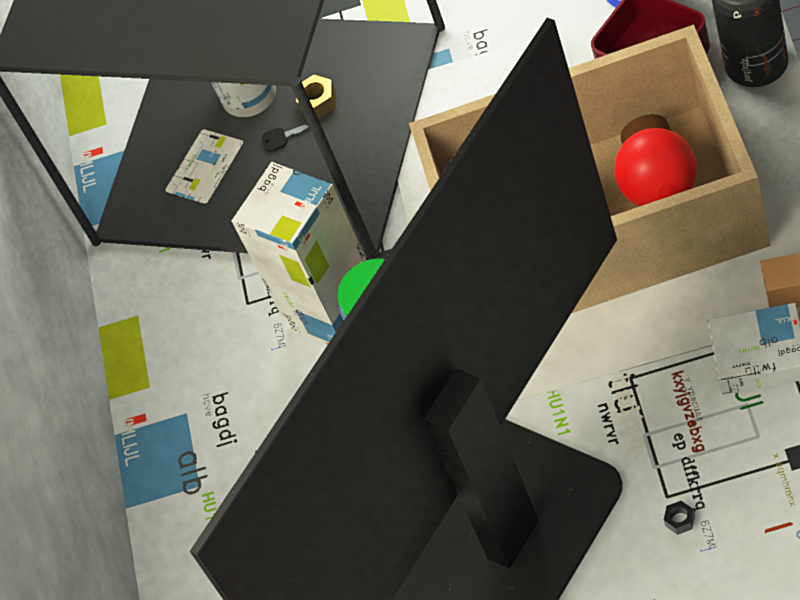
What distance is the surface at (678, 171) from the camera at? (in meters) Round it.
approximately 2.3 meters
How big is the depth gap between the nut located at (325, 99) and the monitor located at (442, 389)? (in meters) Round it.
approximately 0.5 meters
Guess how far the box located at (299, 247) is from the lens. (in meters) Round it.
approximately 2.2 meters
